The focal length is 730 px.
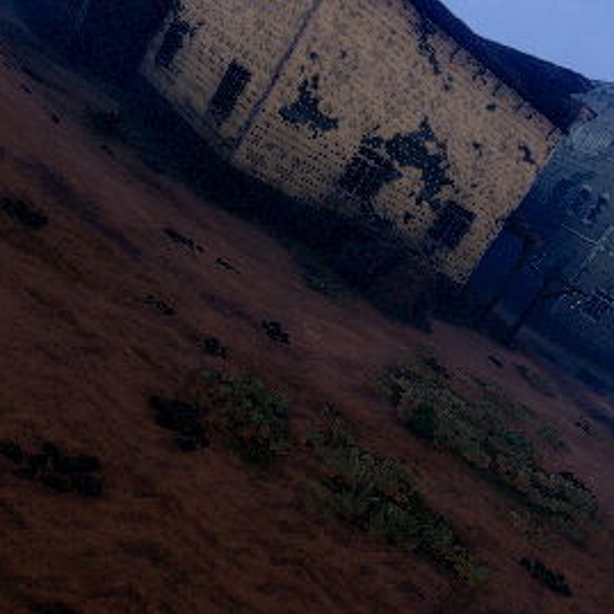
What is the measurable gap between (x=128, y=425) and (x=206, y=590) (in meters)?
2.16

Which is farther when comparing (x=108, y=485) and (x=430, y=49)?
(x=430, y=49)

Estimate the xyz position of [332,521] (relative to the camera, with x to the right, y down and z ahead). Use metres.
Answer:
(0.30, 2.37, 8.00)

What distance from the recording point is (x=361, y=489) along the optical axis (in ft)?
28.2

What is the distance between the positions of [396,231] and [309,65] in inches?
242

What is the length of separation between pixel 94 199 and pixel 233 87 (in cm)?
882

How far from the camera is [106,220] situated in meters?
12.8

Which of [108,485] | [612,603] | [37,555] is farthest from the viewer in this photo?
[612,603]

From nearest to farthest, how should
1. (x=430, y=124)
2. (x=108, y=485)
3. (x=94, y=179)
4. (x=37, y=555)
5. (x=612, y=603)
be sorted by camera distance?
1. (x=37, y=555)
2. (x=108, y=485)
3. (x=612, y=603)
4. (x=94, y=179)
5. (x=430, y=124)

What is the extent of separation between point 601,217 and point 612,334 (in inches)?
236

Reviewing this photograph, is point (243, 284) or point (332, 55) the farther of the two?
point (332, 55)

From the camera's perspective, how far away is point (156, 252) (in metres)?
13.0

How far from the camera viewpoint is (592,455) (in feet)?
59.7

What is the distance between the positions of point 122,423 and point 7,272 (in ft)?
9.51

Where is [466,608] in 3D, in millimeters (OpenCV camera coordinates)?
(1790, 3345, 7899)

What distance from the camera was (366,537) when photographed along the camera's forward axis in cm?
812

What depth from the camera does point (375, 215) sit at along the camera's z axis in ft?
73.7

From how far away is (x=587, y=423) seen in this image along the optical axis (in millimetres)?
21470

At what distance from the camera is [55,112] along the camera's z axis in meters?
17.8

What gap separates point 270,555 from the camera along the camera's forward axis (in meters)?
6.91

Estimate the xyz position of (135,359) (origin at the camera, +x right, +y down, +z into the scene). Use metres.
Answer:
(-2.03, 0.64, 8.96)

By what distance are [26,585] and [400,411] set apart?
821 cm

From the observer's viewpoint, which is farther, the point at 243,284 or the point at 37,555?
the point at 243,284
